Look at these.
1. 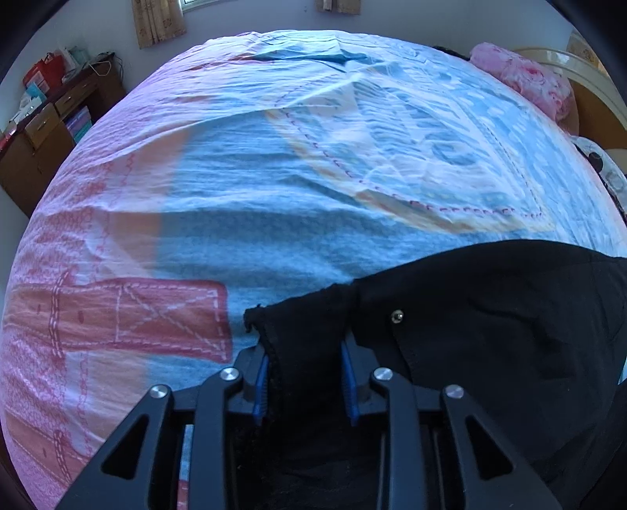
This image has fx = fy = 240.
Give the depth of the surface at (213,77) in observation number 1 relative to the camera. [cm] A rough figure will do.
25 centimetres, roughly.

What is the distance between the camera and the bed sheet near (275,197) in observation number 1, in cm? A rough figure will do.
It's about 15 centimetres away.

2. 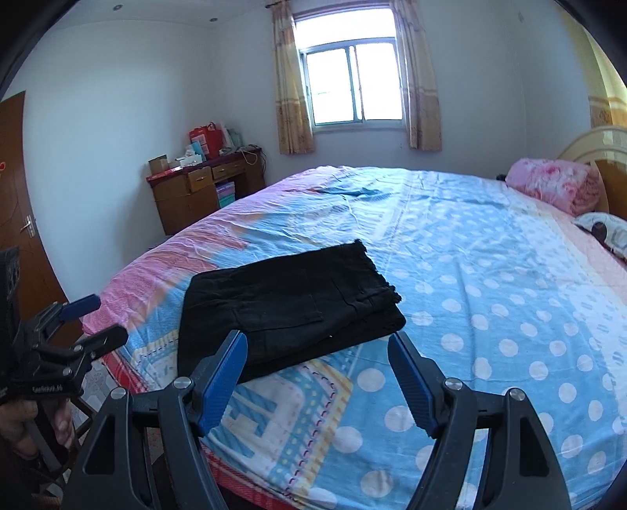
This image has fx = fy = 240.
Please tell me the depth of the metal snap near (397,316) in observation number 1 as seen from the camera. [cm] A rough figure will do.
Maybe 11 centimetres.

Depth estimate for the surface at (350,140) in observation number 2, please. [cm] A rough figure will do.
Maybe 210 centimetres.

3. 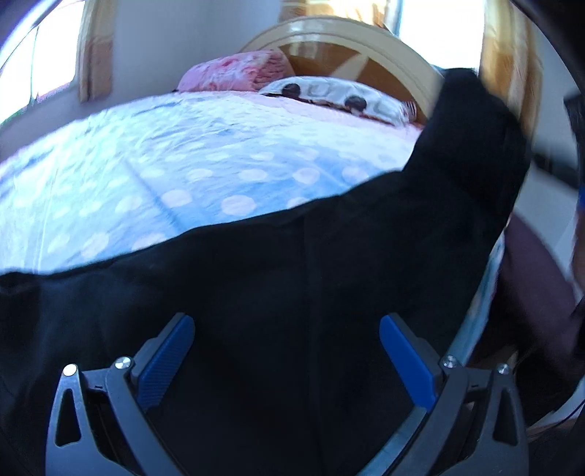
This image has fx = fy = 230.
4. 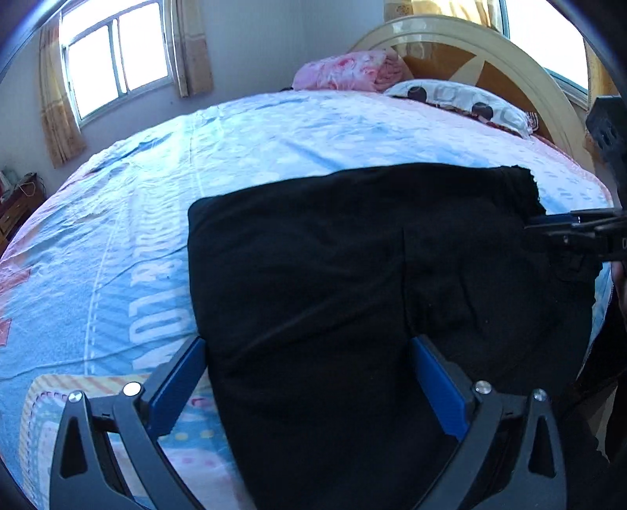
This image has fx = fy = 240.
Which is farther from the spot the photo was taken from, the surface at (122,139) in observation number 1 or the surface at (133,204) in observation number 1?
The surface at (122,139) in observation number 1 is further away.

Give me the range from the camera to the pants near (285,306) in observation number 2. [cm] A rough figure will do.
Estimated at 32 centimetres.

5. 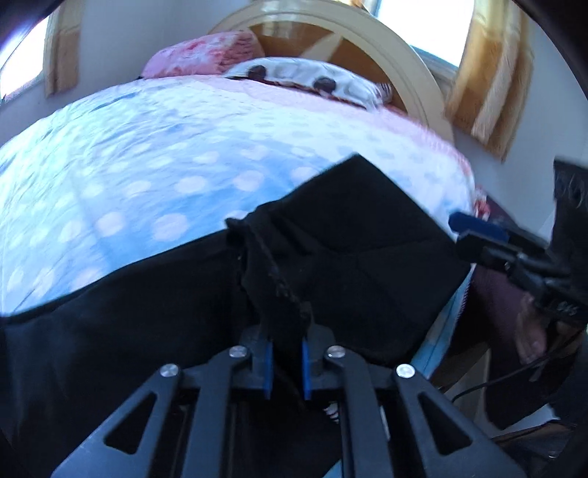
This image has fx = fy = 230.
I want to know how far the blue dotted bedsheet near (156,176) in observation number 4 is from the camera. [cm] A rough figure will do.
Close to 31 centimetres.

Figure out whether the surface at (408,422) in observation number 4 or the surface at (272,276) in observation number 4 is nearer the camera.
The closer one is the surface at (408,422) in observation number 4.

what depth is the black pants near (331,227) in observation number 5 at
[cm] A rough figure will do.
Close to 16 centimetres.

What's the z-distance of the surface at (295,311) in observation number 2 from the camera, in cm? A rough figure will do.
I'd estimate 31 centimetres.

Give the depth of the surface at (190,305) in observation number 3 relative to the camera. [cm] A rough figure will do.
It's 12 centimetres away.

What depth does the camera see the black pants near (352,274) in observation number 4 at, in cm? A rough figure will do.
11 centimetres from the camera.

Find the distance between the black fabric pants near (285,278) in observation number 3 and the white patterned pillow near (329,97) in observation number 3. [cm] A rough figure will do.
About 80 centimetres apart.

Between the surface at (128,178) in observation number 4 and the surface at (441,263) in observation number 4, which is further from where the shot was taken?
It's the surface at (128,178) in observation number 4.

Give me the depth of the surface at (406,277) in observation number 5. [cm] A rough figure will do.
Around 14 centimetres.

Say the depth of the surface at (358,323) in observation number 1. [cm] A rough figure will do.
Around 11 centimetres.

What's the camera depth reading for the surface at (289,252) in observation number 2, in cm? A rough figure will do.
Depth: 52 centimetres.

